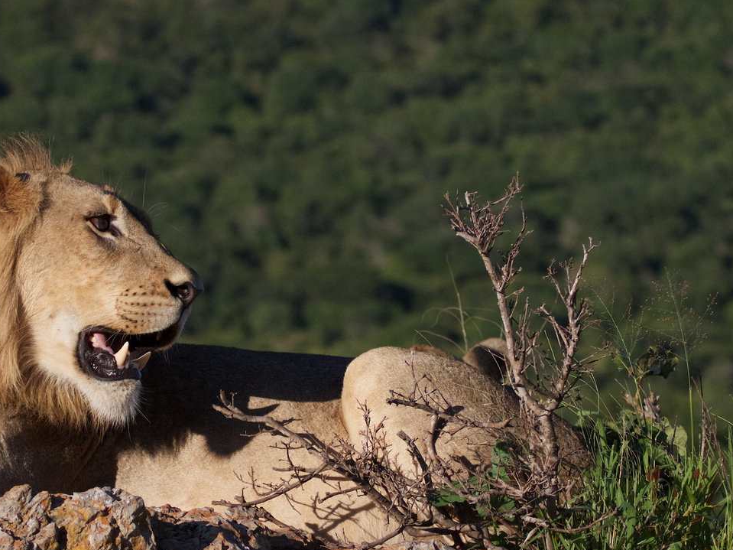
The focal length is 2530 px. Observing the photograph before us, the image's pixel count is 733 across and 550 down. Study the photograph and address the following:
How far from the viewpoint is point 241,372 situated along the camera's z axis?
1029cm

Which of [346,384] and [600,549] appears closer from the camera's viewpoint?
[600,549]

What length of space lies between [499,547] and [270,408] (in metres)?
2.63

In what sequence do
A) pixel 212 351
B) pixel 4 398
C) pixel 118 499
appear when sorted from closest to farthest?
pixel 118 499
pixel 4 398
pixel 212 351

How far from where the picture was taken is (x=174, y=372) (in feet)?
33.0

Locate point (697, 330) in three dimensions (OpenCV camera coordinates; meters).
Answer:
(1.11, 0.19, 8.54)

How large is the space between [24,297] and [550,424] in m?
2.43

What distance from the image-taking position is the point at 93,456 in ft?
31.0

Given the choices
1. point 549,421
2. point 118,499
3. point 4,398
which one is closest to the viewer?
point 118,499

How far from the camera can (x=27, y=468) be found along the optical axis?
8.81 m

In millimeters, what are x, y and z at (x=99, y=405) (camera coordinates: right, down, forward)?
(-945, 464, 8956)

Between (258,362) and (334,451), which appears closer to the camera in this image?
(334,451)

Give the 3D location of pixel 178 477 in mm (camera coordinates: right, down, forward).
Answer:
(-699, 753, 9405)

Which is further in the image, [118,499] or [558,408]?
[558,408]

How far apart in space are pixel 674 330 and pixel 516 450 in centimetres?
80

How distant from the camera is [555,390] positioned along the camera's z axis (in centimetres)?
733

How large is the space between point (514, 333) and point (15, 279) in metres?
1.99

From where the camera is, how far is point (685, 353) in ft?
29.8

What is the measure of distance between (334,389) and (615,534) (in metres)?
2.98

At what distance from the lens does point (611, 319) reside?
29.3 feet

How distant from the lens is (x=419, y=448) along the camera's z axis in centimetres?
863

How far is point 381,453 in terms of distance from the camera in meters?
8.81

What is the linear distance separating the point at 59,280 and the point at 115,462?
857 mm
